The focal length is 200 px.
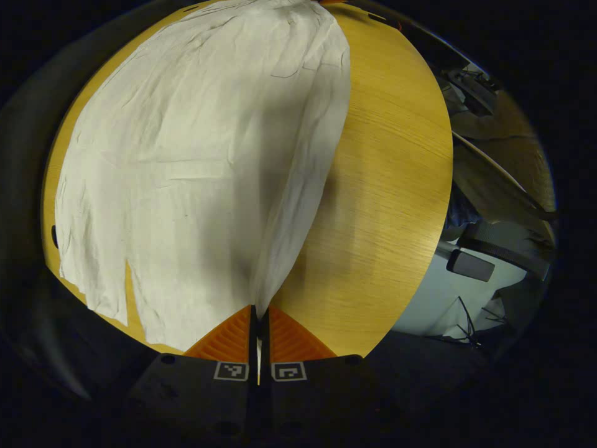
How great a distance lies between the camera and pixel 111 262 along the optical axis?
0.553ft

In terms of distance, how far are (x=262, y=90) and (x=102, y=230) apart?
0.884ft

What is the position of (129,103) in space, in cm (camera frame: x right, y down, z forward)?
(-20.3, -18.4, 13.8)

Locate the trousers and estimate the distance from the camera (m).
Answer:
[198,168], 0.161 m

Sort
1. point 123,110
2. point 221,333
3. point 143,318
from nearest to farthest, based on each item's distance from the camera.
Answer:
point 221,333, point 123,110, point 143,318

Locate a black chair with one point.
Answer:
(504, 254)

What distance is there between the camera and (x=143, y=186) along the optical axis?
0.522 ft

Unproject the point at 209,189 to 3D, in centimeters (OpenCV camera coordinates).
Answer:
(-8.0, -3.7, 16.5)

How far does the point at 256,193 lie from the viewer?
168 millimetres

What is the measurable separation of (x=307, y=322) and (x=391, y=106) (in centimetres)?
27.6

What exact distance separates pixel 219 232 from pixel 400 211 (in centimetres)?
17.4

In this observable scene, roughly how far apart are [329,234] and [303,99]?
0.472ft

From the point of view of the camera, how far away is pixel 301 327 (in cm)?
10.8

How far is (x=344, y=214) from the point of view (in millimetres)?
175

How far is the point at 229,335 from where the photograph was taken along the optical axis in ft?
0.297

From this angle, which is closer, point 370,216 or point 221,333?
point 221,333

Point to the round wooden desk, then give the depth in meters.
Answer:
[390,186], 0.171 meters

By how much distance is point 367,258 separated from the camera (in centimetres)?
18.3

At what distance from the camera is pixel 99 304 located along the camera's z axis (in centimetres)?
17.1

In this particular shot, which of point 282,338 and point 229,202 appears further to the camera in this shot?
point 229,202
